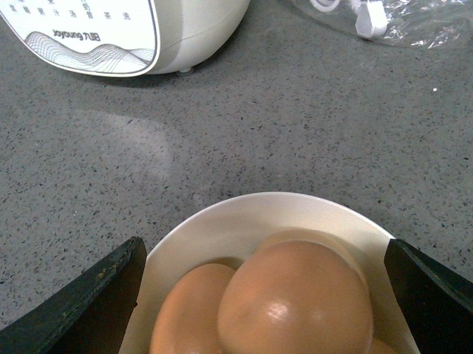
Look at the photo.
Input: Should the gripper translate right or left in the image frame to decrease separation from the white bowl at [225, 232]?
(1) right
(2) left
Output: (2)
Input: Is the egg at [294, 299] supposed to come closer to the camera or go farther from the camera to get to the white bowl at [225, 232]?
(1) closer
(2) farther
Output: (2)
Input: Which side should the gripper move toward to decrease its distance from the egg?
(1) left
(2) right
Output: (2)
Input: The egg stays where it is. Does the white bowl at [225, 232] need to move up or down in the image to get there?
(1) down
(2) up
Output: (1)
